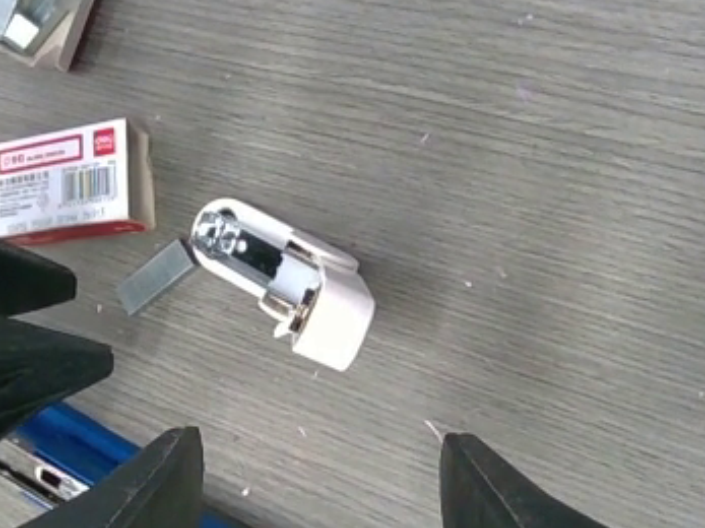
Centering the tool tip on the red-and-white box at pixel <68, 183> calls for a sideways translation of 10 cm left.
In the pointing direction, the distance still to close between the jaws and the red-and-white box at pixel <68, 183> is 16 cm.
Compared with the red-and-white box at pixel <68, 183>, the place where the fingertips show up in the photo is lower.
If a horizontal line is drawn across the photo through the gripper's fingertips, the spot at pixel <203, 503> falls below it.
